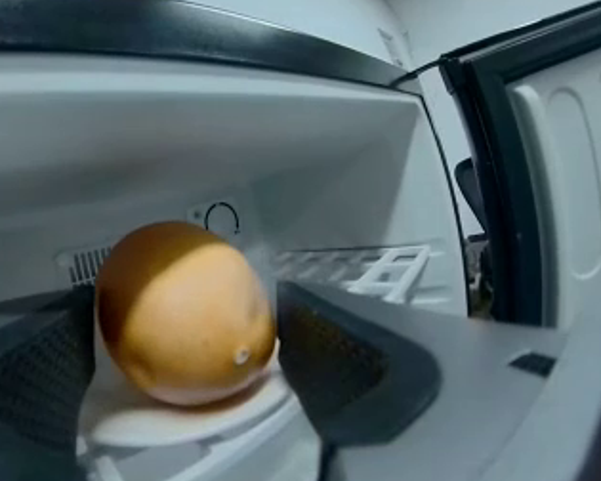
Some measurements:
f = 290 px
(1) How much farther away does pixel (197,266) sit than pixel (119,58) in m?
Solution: 0.044
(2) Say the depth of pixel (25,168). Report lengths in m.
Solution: 0.057
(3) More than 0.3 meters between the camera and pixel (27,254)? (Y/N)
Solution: N
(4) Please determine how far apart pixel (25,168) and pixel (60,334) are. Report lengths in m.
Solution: 0.050
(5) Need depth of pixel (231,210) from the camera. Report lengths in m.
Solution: 0.321
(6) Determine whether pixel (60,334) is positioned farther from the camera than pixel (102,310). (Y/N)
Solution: N
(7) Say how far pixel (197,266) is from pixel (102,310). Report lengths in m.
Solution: 0.034
